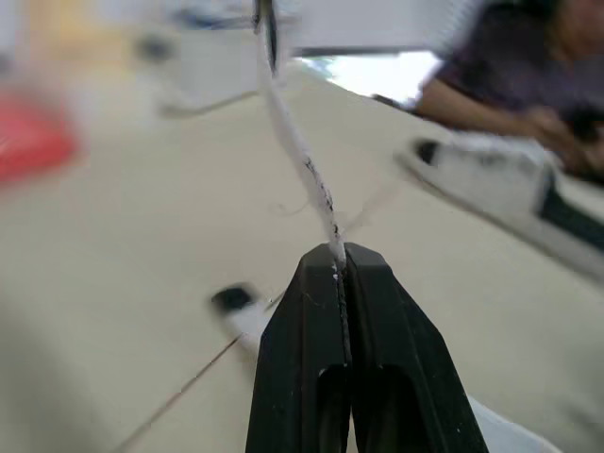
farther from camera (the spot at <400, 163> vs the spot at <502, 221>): the spot at <400, 163>
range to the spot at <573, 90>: 81.7 cm
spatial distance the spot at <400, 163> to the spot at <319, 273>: 37.0 cm
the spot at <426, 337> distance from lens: 6.5 cm
